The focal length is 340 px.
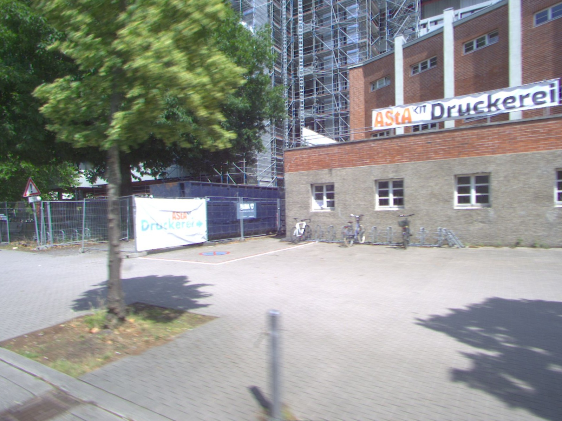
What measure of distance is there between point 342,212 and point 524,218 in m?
6.46

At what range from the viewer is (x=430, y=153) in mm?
12501

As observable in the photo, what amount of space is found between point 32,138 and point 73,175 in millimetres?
38410

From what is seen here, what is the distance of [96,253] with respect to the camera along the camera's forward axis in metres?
13.1

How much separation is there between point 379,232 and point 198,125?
10494 millimetres

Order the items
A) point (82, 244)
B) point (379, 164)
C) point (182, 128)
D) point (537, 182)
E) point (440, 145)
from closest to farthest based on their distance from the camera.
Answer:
point (182, 128), point (537, 182), point (440, 145), point (379, 164), point (82, 244)

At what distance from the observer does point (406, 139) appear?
1300cm

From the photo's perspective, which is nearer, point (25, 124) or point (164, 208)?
point (164, 208)

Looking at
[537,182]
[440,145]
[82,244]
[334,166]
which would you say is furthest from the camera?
[82,244]

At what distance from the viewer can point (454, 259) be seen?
9326 mm

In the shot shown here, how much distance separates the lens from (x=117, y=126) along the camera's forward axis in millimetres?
3911

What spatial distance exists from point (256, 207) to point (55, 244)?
29.9 ft

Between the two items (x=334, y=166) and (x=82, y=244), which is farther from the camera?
(x=82, y=244)

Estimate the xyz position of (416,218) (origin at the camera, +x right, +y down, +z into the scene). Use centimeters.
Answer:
(514, 30, 1281)

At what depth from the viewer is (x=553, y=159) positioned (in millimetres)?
10477

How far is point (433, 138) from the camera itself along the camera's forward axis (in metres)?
12.5

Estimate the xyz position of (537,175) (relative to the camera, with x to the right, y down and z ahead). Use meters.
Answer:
(8.28, -1.08, 10.71)

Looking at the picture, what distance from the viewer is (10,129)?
47.8 feet

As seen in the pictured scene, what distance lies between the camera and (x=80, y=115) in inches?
168

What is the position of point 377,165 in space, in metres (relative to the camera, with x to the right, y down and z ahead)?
(3.86, -1.72, 13.60)

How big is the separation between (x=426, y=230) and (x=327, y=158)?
498 centimetres

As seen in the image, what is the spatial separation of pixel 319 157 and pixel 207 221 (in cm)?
548

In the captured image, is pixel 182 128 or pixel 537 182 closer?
pixel 182 128
